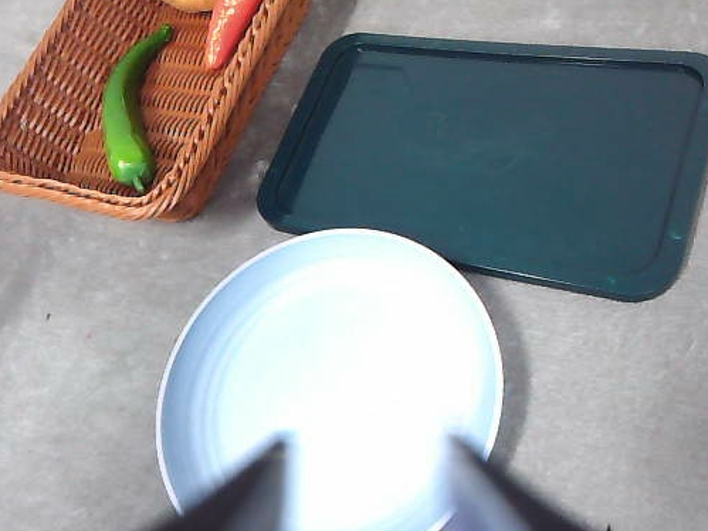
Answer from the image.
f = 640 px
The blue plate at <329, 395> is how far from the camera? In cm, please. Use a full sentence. The range from the camera to the blue plate at <329, 395> is 37.2 centimeters.
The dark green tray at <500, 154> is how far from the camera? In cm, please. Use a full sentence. The range from the camera to the dark green tray at <500, 154> is 39.7 centimeters.
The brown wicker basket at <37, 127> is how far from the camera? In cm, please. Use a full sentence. The range from the camera to the brown wicker basket at <37, 127> is 48.2 centimeters.
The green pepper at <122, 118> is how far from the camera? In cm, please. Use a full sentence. The range from the camera to the green pepper at <122, 118> is 45.5 centimeters.
